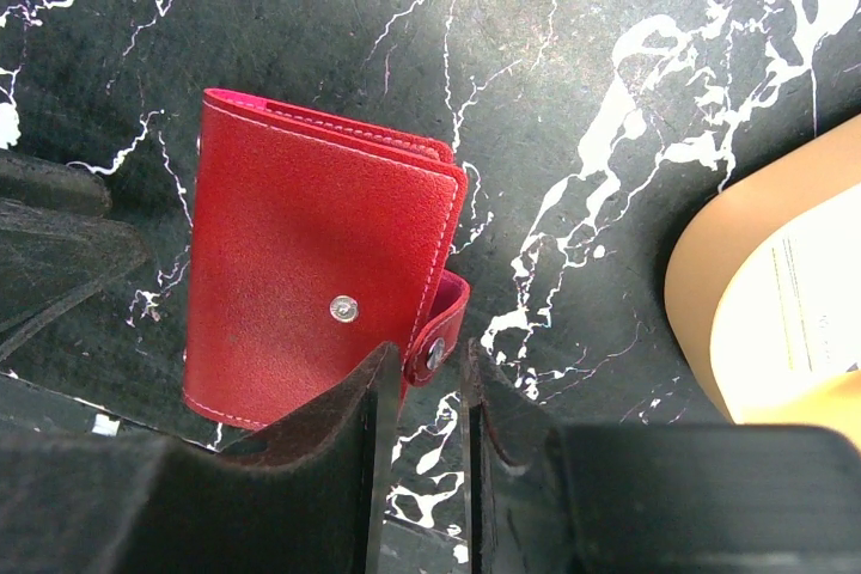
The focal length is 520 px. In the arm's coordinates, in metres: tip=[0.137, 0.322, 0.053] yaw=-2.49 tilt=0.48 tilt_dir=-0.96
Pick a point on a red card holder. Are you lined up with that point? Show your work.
Red card holder: pixel (331, 191)
Spot straight below the gripper: (426, 348)
Offset right in the image ~ -0.026 m
Offset up in the image ~ 0.044 m
Image right, in the arm's axes = (cos(yaw), sin(yaw)) = (cos(-2.49), sin(-2.49)) = (-0.795, -0.606)
Image up, in the arm's axes = (-sin(yaw), cos(yaw)) = (0.606, -0.795)
Move = offset right * image right + offset up * image up = -0.026 * (-0.795, -0.606) + 0.044 * (0.606, -0.795) = (0.047, -0.019) m
New position = tip + move = (0.137, 0.322) + (0.047, -0.019) = (0.184, 0.303) m
Distance to move = sqrt(0.047**2 + (-0.019)**2) = 0.051 m
Lined up (within 0.02 m)? 0.051 >= 0.02, so no
